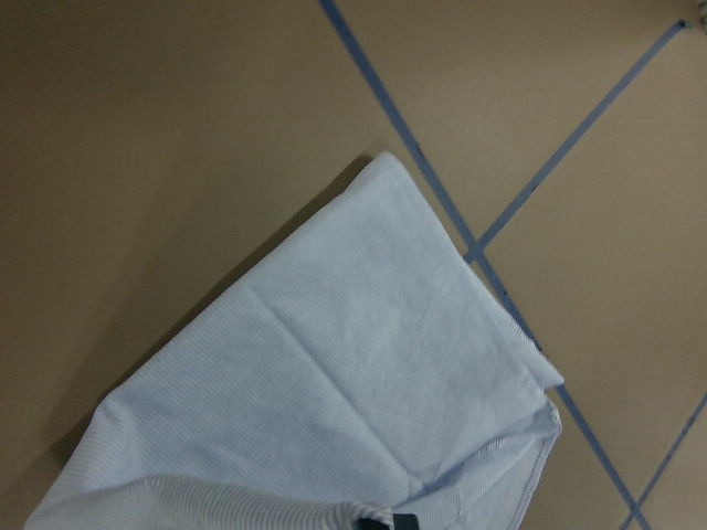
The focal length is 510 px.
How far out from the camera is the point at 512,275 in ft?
1.22

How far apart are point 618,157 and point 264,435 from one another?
36.4cm

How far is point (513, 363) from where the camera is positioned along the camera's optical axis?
0.37 meters

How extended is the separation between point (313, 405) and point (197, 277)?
0.317 ft

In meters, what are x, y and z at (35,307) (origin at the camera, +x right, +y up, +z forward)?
(-0.139, -0.017, 0.223)

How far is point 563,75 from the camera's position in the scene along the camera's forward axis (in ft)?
1.31

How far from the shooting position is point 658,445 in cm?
46.9

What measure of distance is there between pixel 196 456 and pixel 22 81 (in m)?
0.19

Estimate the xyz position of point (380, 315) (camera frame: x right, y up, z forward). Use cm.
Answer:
(1.6, -2.9, 31.1)

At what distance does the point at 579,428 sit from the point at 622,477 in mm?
81

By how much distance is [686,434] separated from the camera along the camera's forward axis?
0.49 metres

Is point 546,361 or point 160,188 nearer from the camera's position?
point 160,188

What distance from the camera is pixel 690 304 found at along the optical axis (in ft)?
1.64

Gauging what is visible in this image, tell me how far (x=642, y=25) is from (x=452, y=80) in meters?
0.23

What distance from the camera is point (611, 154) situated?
42.9 centimetres

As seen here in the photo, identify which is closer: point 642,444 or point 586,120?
point 586,120

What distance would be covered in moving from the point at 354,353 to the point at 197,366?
0.297 ft

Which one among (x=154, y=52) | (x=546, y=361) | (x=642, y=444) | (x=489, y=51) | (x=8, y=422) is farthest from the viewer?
(x=642, y=444)

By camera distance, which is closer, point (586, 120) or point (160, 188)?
point (160, 188)

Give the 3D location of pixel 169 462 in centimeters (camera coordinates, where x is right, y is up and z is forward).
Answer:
(-9.0, -9.5, 25.0)

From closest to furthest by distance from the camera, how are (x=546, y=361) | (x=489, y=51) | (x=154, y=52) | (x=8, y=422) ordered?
(x=8, y=422), (x=154, y=52), (x=489, y=51), (x=546, y=361)

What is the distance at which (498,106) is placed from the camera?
0.37 meters

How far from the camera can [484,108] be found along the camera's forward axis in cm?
35.8
